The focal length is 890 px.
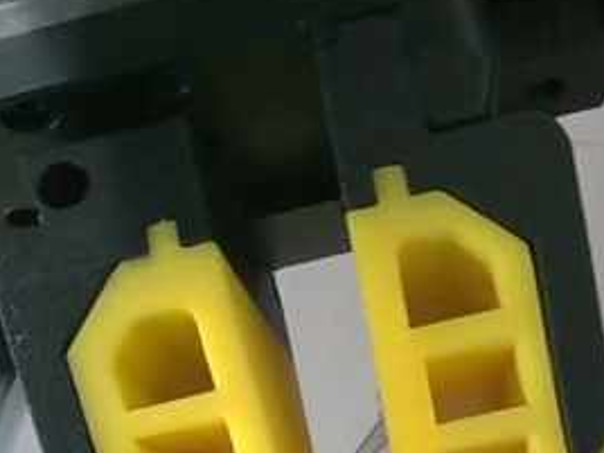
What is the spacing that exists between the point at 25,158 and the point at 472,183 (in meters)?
0.055

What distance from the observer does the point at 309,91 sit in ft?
0.384

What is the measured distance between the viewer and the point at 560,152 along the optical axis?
0.101 m

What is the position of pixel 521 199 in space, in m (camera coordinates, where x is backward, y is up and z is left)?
(-0.101, 0.003, -0.025)

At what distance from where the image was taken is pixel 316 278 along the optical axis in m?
0.389

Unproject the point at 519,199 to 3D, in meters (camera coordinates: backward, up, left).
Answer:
(-0.101, 0.003, -0.025)

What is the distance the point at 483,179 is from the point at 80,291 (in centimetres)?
4.9

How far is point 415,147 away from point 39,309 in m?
0.048

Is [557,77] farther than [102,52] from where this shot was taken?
Yes

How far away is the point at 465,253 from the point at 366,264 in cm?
1.2

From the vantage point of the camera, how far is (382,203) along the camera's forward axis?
10.2cm

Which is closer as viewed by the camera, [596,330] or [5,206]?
[596,330]

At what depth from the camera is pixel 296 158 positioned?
130 mm

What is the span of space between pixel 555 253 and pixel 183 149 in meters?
0.045

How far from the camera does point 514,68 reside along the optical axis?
0.416 ft

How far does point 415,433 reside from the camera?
99mm

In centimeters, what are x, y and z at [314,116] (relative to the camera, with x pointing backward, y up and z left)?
(-12.2, 1.5, -0.2)

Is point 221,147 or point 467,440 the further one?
point 221,147

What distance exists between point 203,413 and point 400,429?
0.074 feet

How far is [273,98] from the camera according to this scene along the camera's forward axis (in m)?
0.117

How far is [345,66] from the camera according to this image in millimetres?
106
